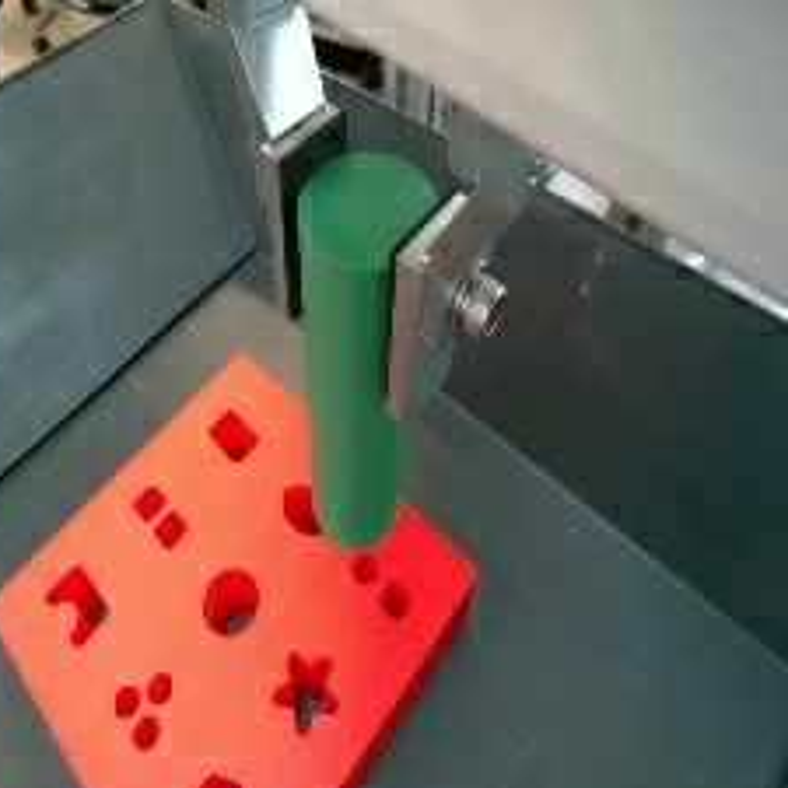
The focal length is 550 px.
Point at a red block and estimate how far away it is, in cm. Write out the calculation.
Location: (194, 649)
Endpoints: (84, 508), (357, 780)
Size in pixels = √((357 − 84)² + (780 − 508)²) = 385 px
Actual size ≈ 23.1 cm
Distance = focal length × actual size ÷ size in pixels = 550 × 23.1 ÷ 385 = 33.0 cm
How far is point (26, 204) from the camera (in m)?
0.483
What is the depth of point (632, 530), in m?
0.400
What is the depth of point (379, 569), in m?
0.352
